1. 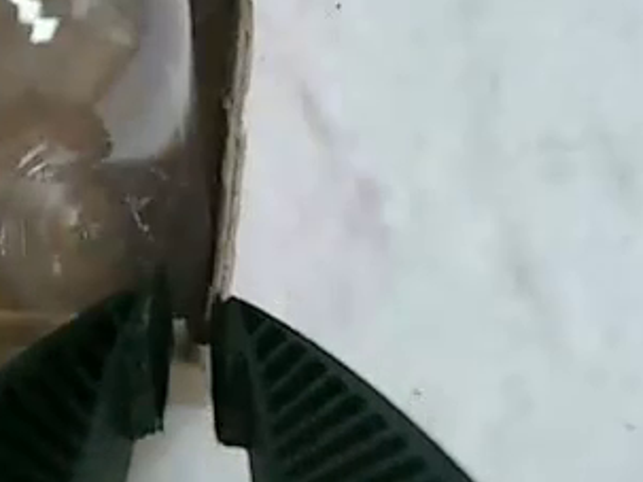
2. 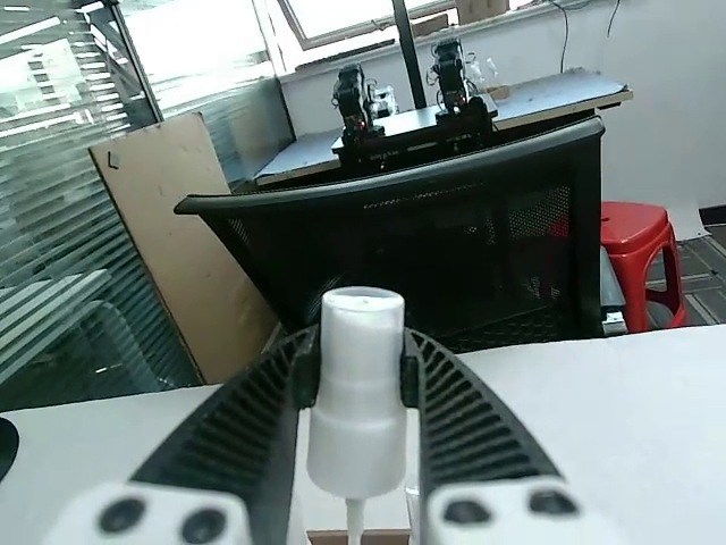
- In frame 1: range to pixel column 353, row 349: 17.0 centimeters
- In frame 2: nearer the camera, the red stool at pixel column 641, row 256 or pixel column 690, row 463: pixel column 690, row 463
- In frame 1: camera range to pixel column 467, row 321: 17.1 centimeters
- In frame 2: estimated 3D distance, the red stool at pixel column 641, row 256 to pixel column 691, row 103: 94.2 centimeters
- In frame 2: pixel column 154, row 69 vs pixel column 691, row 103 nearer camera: pixel column 154, row 69
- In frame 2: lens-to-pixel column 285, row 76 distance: 223.3 centimeters
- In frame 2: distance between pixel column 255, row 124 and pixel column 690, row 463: 184.1 centimeters
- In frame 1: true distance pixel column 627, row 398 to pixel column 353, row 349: 4.6 centimeters
